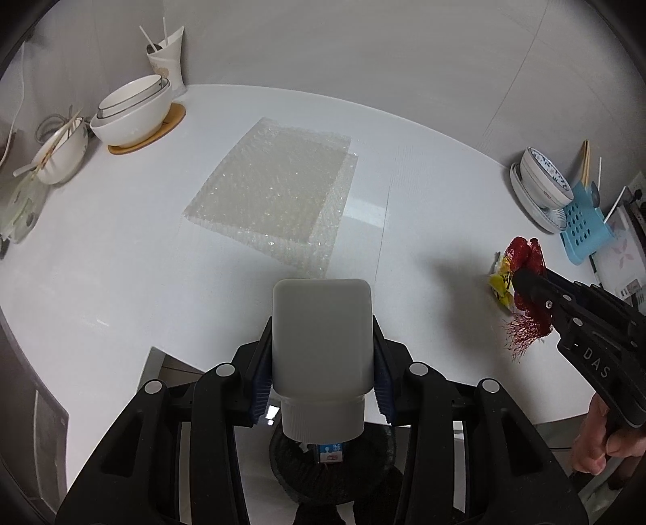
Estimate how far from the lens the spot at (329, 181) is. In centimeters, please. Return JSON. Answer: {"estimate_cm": 32.6}
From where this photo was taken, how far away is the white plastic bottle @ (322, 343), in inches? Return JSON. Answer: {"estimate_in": 3.4}
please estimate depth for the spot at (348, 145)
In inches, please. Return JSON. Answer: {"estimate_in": 14.7}
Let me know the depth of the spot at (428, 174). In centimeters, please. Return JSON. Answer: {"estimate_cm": 36.8}
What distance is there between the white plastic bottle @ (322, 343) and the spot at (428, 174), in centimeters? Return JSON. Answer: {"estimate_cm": 37.9}
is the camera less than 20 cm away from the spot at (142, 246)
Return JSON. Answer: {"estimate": false}
